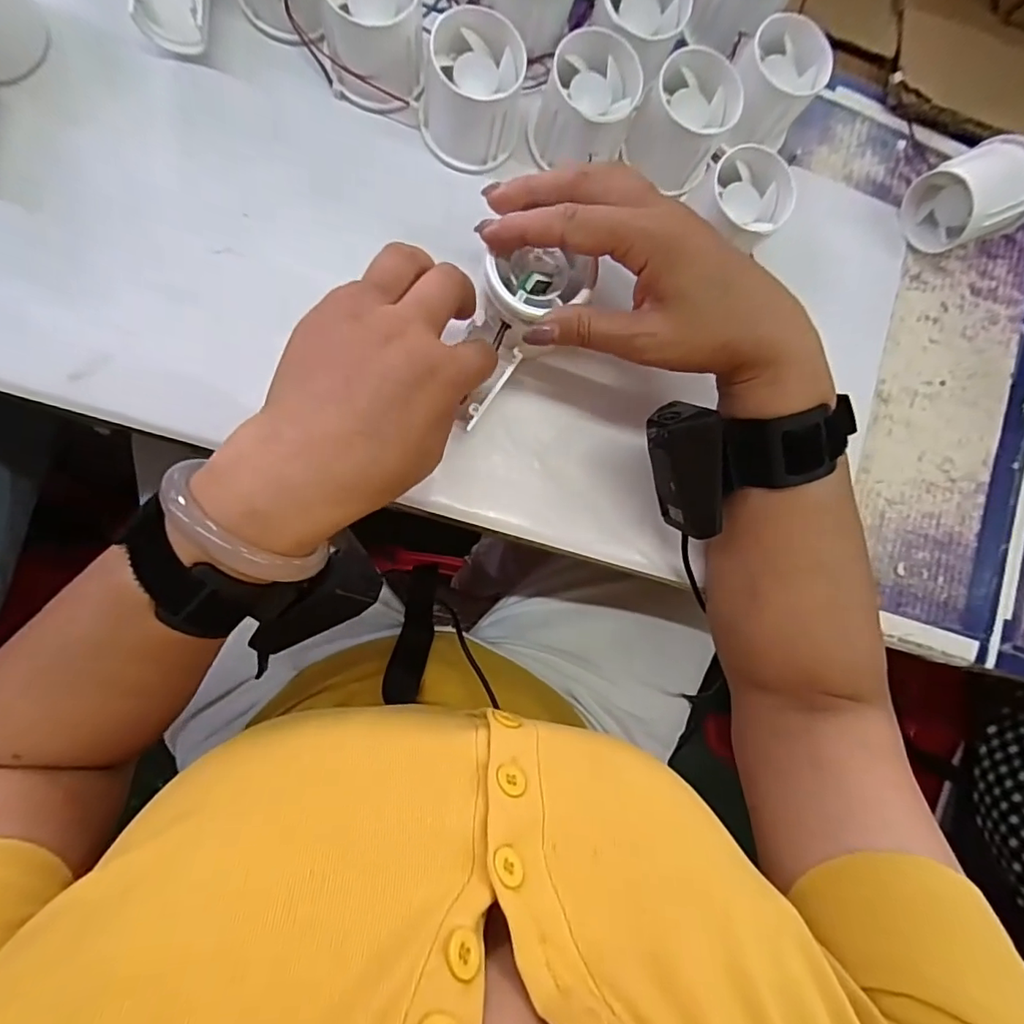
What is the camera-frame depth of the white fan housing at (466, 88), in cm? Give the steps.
Edges: (482, 7), (462, 172)
Real size parallel to the image plane ≈ 9.4 cm
Apparent size = sqrt((482 - 462)^2 + (172 - 7)^2) = 166 px
Focal length ≈ 530 px
Distance from the camera = focal length * real size / apparent size = 530 * 9.4 / 166 = 30.0 cm
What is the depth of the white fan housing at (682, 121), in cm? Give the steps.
Edges: (724, 56), (644, 176)
Real size parallel to the image plane ≈ 8.6 cm
Apparent size = sqrt((724 - 644)^2 + (176 - 56)^2) = 144 px
Distance from the camera = focal length * real size / apparent size = 530 * 8.6 / 144 = 31.7 cm
